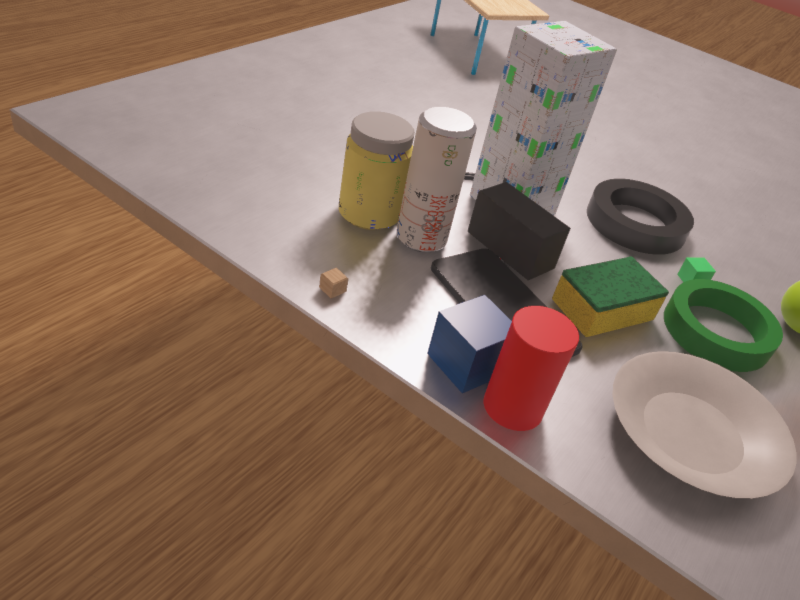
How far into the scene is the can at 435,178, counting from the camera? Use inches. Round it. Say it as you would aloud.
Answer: Twenty-five inches
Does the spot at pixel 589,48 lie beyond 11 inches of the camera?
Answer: Yes
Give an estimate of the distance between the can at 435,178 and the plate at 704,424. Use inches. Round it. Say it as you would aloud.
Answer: Twelve inches
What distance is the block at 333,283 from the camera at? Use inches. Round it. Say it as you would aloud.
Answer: Twenty-four inches
